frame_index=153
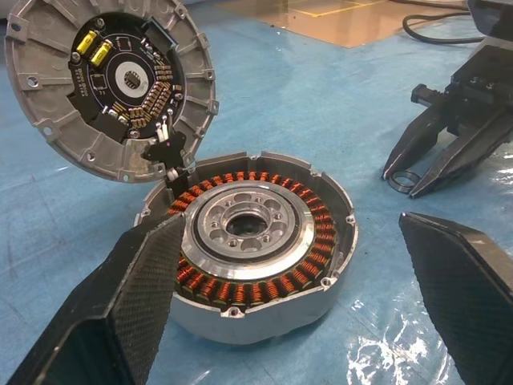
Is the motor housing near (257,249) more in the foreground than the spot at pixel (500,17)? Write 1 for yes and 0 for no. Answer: 1
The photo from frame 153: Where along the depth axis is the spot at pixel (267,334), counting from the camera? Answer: Roughly 12 cm from the viewpoint.
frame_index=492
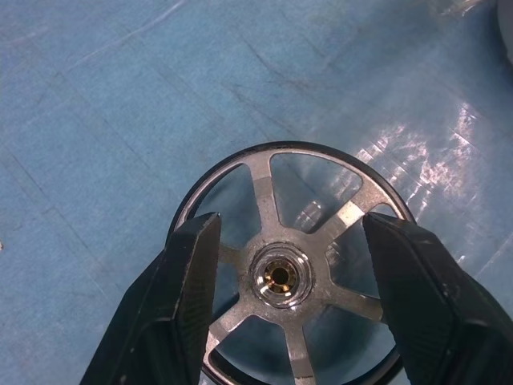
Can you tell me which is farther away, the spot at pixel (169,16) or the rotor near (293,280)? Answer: The more distant is the spot at pixel (169,16).
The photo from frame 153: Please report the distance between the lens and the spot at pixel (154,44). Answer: Close to 14 cm.
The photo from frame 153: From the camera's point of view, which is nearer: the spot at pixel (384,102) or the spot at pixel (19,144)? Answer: The spot at pixel (19,144), it seems.
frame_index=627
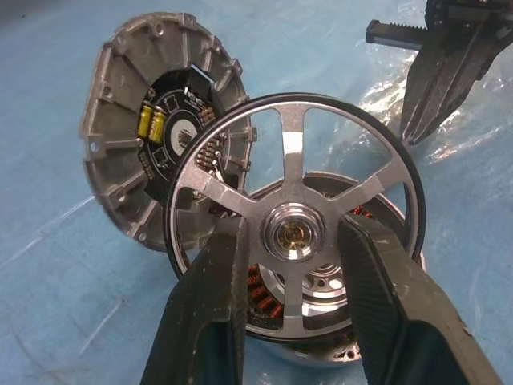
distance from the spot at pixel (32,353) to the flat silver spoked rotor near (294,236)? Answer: They're about 15 cm apart.
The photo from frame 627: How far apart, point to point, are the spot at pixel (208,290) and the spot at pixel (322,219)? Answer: It comes to 4 cm.
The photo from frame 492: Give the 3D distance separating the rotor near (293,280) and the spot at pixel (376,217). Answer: About 3 cm.
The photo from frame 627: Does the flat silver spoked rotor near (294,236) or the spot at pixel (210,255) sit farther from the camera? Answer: The flat silver spoked rotor near (294,236) is further.
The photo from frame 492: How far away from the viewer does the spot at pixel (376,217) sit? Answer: Estimated at 10 cm.
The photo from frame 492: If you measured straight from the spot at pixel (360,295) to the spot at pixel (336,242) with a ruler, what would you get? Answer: It's about 2 cm.
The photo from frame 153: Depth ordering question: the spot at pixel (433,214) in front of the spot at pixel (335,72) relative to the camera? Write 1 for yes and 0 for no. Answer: 1
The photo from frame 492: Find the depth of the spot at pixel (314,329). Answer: It's 11 cm away.
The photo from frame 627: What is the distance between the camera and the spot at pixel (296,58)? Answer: Its depth is about 30 cm.
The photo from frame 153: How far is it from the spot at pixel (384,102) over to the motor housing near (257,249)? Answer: About 24 cm apart.
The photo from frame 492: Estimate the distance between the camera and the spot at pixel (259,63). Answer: Roughly 14 cm from the viewpoint.
